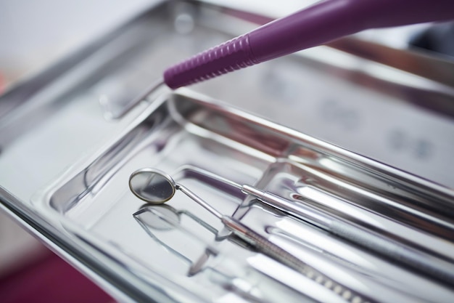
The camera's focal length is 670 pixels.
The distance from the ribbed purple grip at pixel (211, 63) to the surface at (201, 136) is 5 centimetres.
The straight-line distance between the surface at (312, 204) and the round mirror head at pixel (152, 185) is 7 centimetres.
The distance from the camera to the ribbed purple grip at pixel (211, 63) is 30 centimetres.
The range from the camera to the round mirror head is 30 centimetres.
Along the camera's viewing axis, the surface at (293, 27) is 27 centimetres out.
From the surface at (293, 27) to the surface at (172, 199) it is 9 centimetres.
